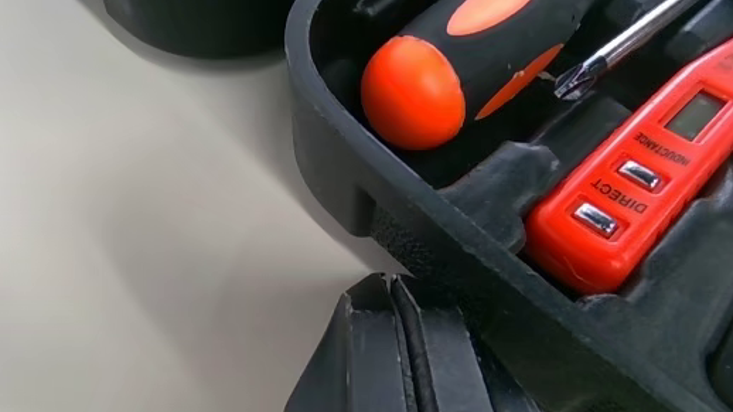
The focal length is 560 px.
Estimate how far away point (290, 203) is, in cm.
11.3
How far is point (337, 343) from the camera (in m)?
0.073
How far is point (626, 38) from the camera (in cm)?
12.1
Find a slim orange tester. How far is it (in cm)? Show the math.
Position in the image: (595, 228)
Opposite edges: (642, 107), (709, 174)
Size in the image = √((709 - 642)² + (174 - 107)²) = 95 px
True size ≈ 1.8 cm
Distance = focal length · true size / size in the image = 560 · 1.8 / 95 = 10.6 cm
